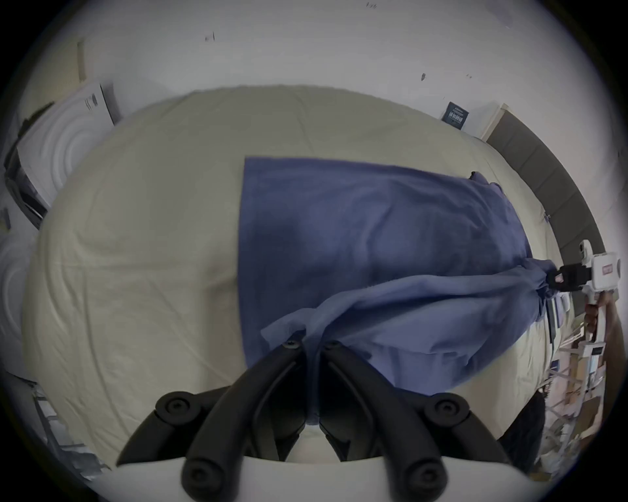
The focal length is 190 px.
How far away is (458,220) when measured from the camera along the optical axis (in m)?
0.248

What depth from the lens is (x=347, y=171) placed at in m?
0.238

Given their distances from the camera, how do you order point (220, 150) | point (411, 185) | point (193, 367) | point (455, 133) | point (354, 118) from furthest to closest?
point (455, 133) → point (354, 118) → point (411, 185) → point (220, 150) → point (193, 367)

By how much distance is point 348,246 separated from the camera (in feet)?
0.666

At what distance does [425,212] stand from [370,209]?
9.4 centimetres

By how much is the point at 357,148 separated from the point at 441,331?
0.276 metres

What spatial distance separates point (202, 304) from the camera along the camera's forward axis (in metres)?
0.133

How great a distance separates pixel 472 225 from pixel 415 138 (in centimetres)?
24.2

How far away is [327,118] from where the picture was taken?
0.956ft

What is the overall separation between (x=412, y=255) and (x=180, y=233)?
259mm

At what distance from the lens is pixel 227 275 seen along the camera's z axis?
0.483 ft

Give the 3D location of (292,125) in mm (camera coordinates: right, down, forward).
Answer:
(-35, -208, 258)

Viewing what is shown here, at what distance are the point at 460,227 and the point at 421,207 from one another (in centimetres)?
8.1

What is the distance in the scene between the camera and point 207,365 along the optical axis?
0.113 meters

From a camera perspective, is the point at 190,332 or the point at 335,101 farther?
the point at 335,101

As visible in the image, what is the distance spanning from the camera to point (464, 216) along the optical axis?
0.847ft

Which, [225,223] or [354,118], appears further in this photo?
[354,118]

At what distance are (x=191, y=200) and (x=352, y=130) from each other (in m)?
0.284

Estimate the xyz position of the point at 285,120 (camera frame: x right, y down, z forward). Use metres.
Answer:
(-0.049, -0.223, 0.263)

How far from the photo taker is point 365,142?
27.2cm

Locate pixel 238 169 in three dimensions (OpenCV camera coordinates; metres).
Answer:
(-0.091, -0.098, 0.196)

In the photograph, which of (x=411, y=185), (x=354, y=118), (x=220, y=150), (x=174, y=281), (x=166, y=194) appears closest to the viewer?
(x=174, y=281)

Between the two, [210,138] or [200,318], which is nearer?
[200,318]
